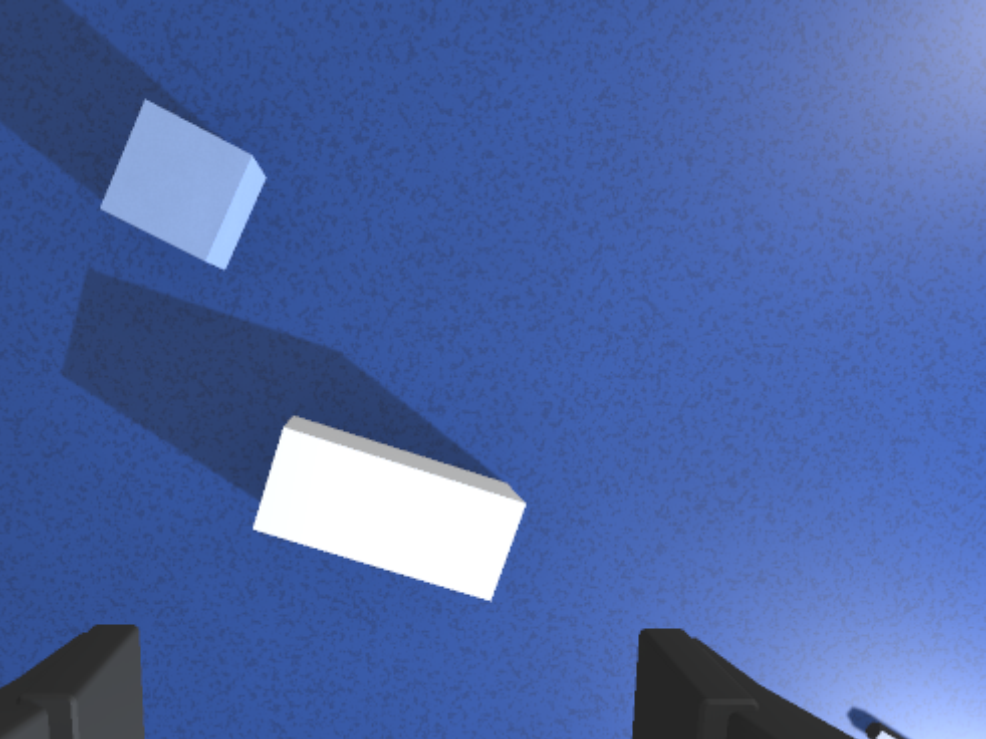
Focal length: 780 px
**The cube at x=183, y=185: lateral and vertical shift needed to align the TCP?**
left by 5.3 centimeters, then up by 9.3 centimeters

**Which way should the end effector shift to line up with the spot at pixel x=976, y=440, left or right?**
right

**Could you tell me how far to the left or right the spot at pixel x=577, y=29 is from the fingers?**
right by 5.4 centimeters

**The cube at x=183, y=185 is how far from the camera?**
20.0 centimeters

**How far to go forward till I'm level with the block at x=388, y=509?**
10.5 centimeters

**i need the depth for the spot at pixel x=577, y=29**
22.4 centimeters

